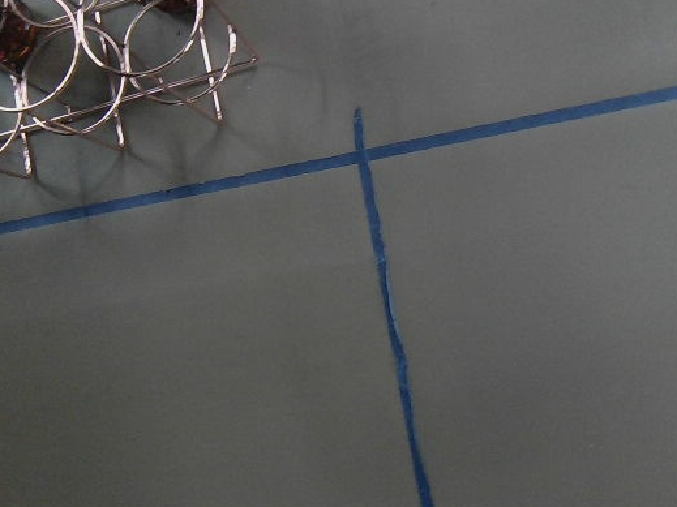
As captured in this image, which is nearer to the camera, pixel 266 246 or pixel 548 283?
pixel 548 283

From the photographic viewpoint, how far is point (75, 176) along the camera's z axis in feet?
1.700

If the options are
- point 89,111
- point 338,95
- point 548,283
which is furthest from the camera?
point 89,111

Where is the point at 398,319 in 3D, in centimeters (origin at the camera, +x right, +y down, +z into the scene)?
(4.5, 5.0, 46.0)

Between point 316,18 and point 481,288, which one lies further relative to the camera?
point 316,18

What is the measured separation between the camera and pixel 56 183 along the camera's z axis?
52.1 centimetres

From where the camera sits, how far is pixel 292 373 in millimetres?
472

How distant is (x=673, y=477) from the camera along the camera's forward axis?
41.8 centimetres

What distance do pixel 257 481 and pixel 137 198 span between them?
0.246 m

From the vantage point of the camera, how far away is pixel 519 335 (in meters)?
0.443

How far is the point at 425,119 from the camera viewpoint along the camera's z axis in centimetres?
46.7

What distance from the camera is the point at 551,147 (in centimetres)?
44.7

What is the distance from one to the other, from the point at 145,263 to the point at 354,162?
7.47 inches

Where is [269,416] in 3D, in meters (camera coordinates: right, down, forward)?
(-0.053, 0.125, 0.472)

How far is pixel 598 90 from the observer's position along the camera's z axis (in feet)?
1.457

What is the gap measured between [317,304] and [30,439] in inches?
10.43

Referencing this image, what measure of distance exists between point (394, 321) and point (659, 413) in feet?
0.642

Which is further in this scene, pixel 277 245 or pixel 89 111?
pixel 89 111

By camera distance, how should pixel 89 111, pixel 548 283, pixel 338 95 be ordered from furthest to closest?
1. pixel 89 111
2. pixel 338 95
3. pixel 548 283

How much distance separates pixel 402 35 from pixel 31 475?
465mm

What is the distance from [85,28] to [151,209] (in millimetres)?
172

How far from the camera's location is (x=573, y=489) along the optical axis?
0.429 metres

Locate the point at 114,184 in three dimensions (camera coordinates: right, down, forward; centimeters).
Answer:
(-18.8, -5.8, 51.1)
